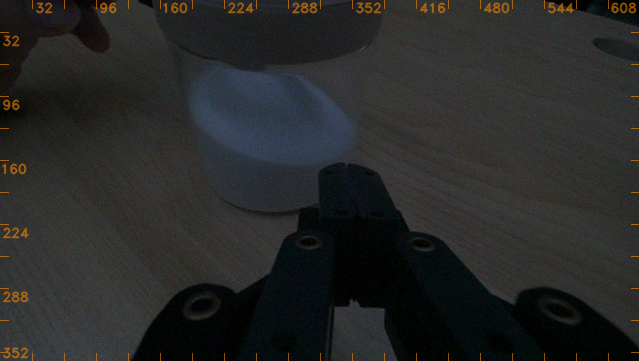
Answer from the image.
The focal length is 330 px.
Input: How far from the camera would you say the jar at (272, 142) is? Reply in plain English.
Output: I'd say 116 millimetres.
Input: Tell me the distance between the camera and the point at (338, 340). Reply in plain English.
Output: About 116 millimetres from the camera.
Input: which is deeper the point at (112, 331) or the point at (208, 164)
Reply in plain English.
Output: Farther: the point at (208, 164)
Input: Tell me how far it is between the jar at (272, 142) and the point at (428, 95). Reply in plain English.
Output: Around 157 millimetres.
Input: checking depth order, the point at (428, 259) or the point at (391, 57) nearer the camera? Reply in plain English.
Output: That would be the point at (428, 259).
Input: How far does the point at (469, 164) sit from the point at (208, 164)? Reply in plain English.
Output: I get 140 millimetres.
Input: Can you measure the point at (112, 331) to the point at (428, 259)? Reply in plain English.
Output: About 112 millimetres.
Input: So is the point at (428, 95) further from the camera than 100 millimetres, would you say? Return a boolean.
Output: true
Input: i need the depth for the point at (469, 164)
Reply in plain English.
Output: 186 millimetres or so.
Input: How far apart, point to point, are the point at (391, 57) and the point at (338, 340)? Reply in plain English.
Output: 224 millimetres or so.
